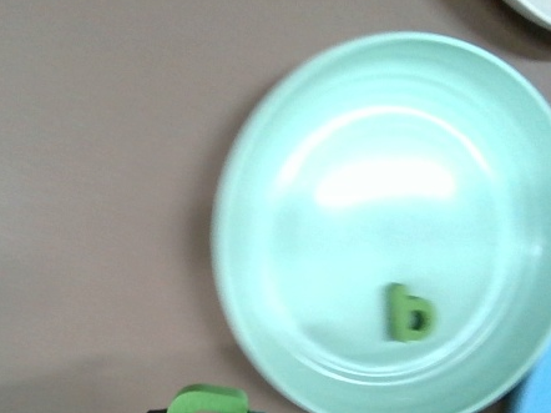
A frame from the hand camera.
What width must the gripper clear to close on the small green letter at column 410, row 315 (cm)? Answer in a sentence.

A gripper closing on the small green letter at column 410, row 315 needs an opening of about 2.6 cm.

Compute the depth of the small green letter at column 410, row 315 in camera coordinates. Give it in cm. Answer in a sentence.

The small green letter at column 410, row 315 has a depth from the camera of 26.3 cm.

